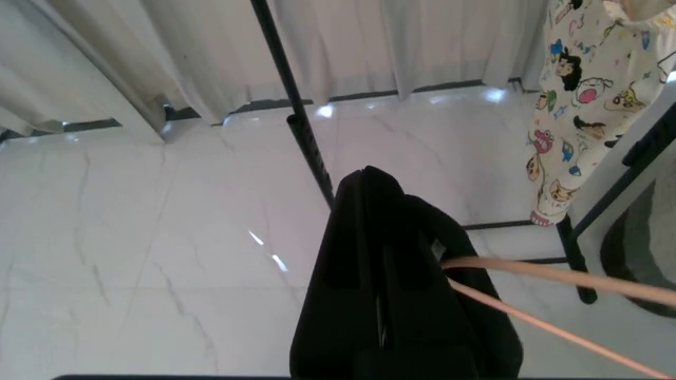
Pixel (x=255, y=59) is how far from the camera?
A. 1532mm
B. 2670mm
A
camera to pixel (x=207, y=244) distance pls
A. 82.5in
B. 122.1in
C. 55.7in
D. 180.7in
C
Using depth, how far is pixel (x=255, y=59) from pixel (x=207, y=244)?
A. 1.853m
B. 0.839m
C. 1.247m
B
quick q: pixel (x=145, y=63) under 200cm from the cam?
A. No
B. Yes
B
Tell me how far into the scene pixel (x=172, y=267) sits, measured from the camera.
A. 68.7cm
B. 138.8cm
B
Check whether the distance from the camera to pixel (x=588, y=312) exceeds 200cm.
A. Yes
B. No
B
